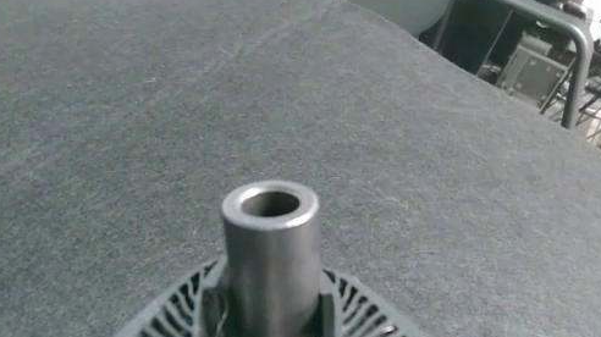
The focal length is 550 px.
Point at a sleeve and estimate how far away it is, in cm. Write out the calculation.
Position in the image: (268, 254)
Opposite edges: (226, 275), (320, 273)
Apparent span = √((320 − 226)² + (275 − 273)²) = 94 px
Actual span ≈ 1.9 cm
Distance = focal length × actual span / apparent span = 550 × 1.9 / 94 = 11.1 cm
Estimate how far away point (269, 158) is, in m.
0.305
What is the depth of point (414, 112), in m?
0.364
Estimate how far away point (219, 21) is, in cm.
38.9
